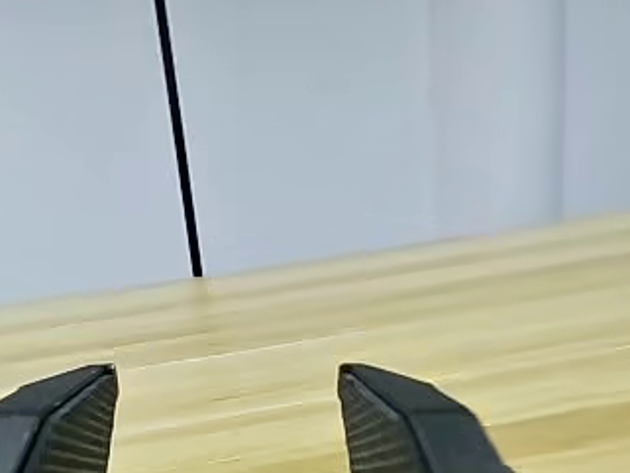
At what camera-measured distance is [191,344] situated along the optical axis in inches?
19.66

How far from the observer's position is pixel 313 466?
0.27 meters

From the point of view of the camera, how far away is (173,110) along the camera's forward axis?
954 mm

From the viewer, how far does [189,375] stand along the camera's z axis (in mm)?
417

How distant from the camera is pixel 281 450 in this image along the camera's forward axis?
0.29 m

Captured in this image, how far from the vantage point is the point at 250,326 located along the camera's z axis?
1.781 ft

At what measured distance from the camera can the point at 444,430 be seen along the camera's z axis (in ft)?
0.24

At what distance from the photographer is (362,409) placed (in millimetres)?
89
